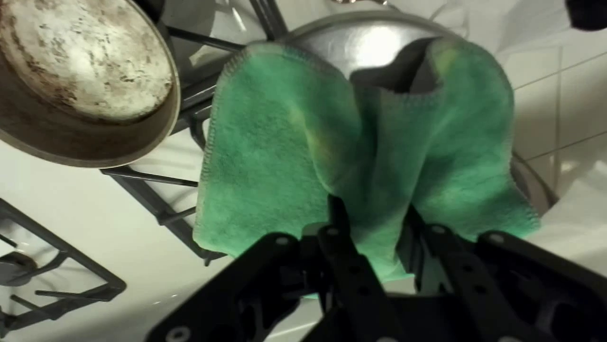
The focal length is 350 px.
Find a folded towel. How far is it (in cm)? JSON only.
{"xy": [265, 156], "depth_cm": 15.2}
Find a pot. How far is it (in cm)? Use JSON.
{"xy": [90, 142], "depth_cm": 32.4}
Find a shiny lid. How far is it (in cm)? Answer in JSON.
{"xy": [332, 45], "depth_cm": 14.0}
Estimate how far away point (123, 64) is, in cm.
30.4
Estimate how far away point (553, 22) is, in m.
0.294
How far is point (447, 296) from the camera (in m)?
0.097
